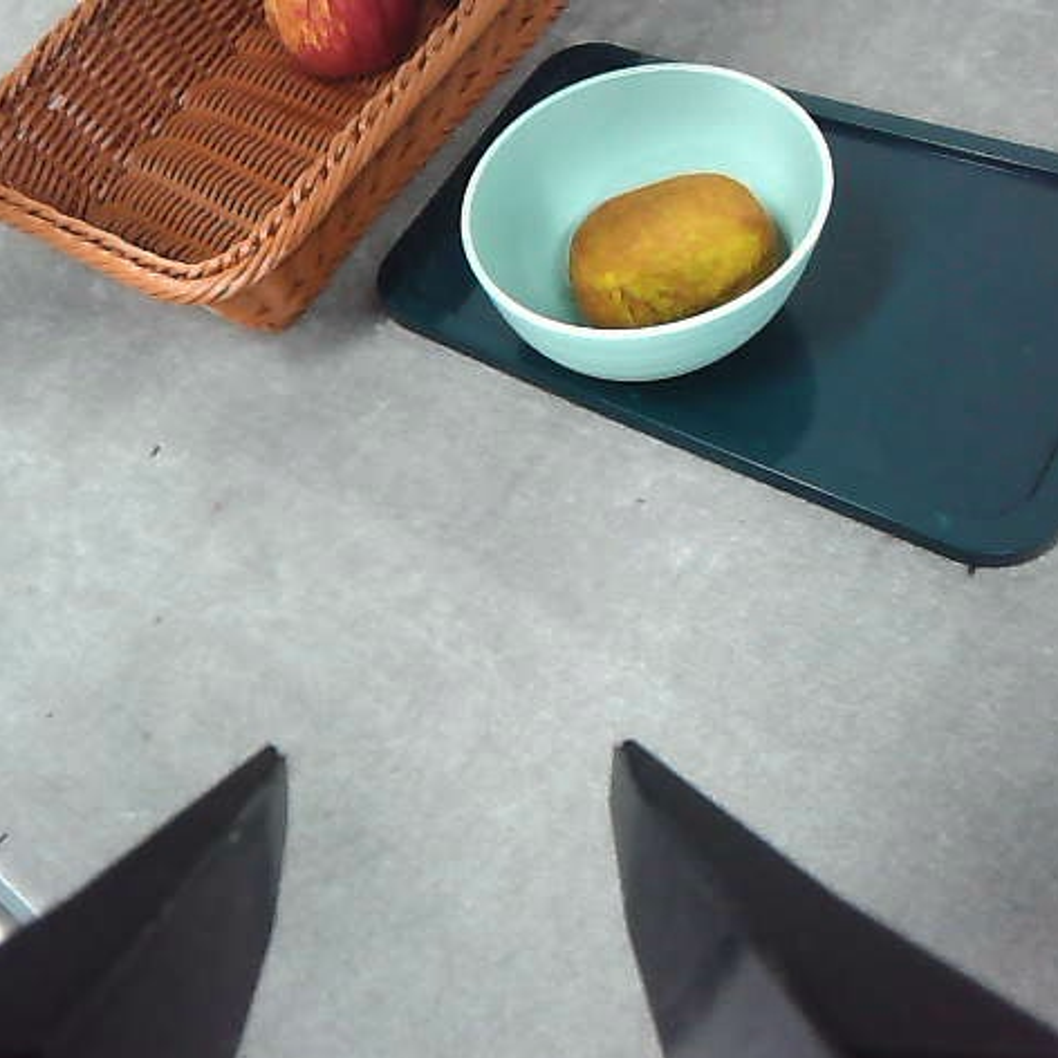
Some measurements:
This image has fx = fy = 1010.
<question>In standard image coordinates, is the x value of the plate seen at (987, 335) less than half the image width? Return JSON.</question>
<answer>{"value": "no"}</answer>
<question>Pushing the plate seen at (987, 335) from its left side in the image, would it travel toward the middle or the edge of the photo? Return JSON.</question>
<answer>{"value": "the edge"}</answer>
